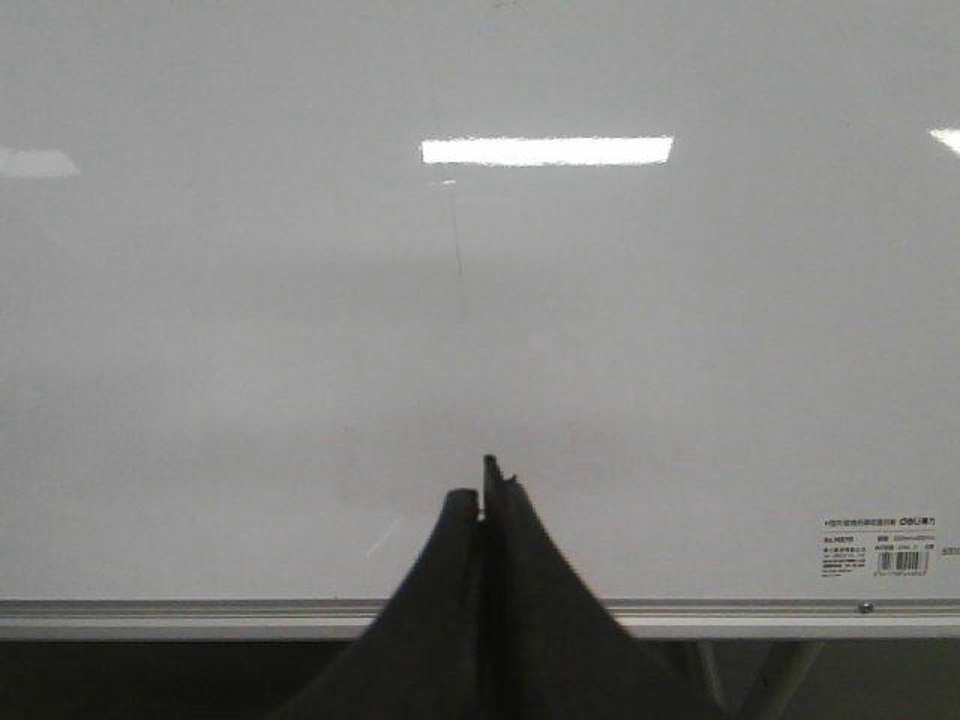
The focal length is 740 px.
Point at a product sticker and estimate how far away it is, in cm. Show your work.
Location: (878, 549)
Edge pixels: (822, 546), (938, 546)
Apparent size = 938 − 822 = 116 px
True size ≈ 4.8 cm
Depth = focal length × true size / apparent size = 740 × 4.8 / 116 = 30.6 cm
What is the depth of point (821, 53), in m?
0.278
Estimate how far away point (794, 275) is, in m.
0.294
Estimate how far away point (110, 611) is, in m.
0.328
